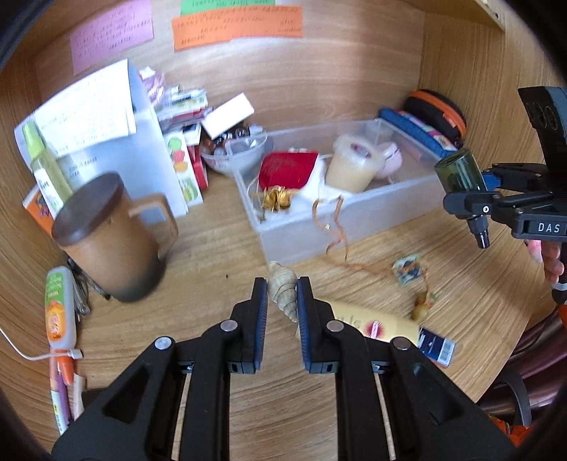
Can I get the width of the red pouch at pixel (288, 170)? 6.2 centimetres
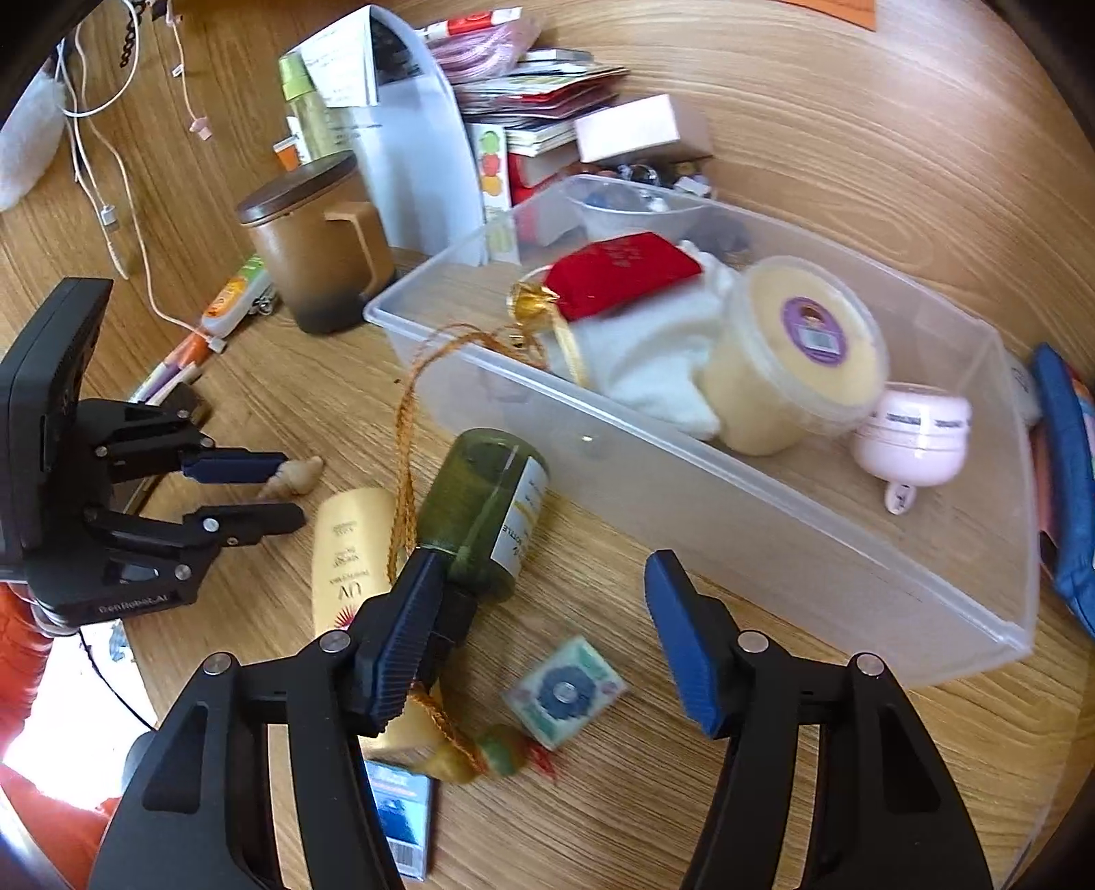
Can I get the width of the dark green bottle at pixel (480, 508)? 3.8 centimetres
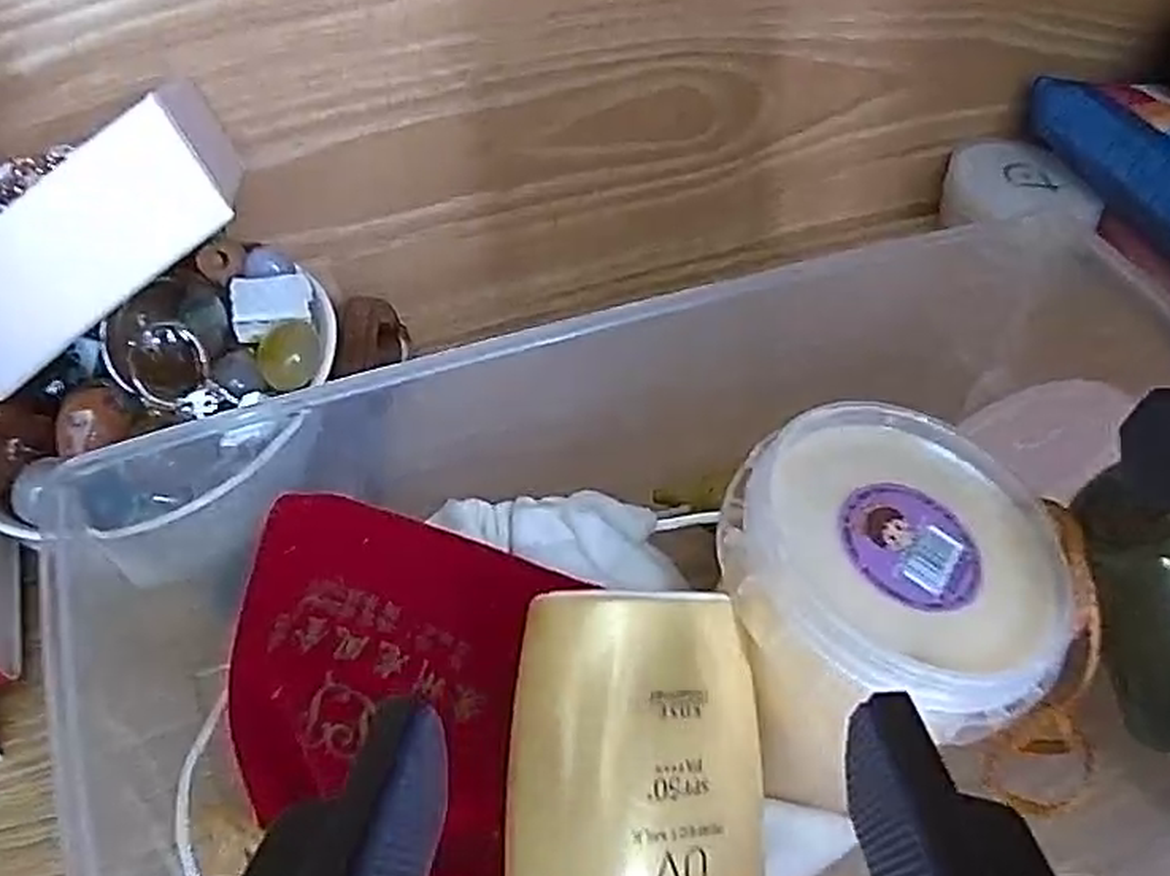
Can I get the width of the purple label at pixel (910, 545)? 2.9 centimetres
